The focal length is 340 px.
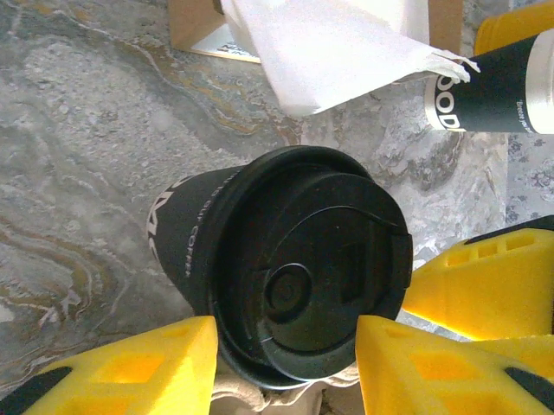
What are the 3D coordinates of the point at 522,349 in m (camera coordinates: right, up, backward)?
(0.063, -0.037, -0.088)

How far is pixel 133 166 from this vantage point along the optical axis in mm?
187

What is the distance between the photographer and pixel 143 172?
0.190 meters

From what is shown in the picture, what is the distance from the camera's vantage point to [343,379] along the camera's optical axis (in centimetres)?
20.2

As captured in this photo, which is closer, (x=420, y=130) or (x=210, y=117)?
(x=210, y=117)

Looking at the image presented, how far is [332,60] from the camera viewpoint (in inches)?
6.05

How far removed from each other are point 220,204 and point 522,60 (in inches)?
11.40

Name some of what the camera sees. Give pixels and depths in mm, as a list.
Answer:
- black lettered tube (472,92): 301 mm
- black lid (303,277): 111 mm

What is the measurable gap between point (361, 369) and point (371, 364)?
0.036 ft

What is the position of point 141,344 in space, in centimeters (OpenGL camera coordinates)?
(-3.0, -3.0, -7.3)

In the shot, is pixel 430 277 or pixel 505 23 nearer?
pixel 430 277

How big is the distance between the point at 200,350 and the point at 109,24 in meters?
0.172

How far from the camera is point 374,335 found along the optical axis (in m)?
0.077

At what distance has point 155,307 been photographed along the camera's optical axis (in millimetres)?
202

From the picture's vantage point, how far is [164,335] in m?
0.078

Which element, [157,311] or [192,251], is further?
[157,311]

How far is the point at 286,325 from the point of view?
107 millimetres

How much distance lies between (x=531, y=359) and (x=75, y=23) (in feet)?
0.729
